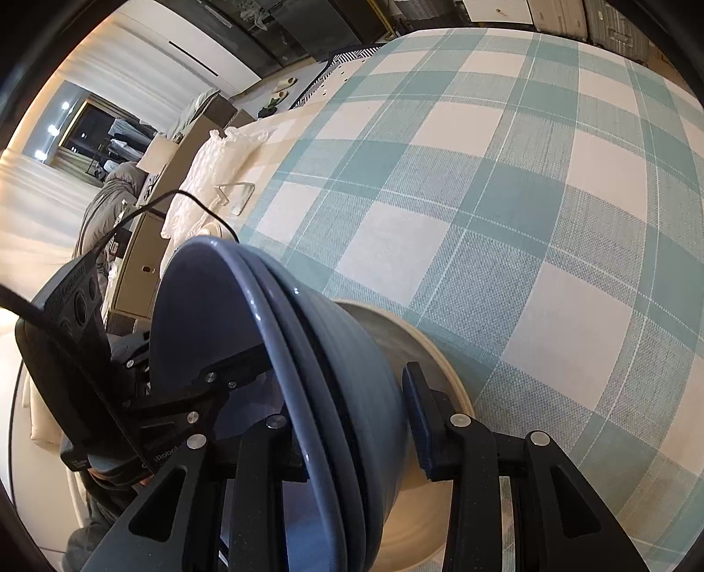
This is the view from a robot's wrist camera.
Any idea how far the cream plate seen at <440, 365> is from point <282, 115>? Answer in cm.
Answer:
82.0 centimeters
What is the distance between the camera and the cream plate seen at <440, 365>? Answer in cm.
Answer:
14.2 centimeters
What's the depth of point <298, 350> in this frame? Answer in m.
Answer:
0.066 meters
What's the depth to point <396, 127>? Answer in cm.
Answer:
26.9 centimeters
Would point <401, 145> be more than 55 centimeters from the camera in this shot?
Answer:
no
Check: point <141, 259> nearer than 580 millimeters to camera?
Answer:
no
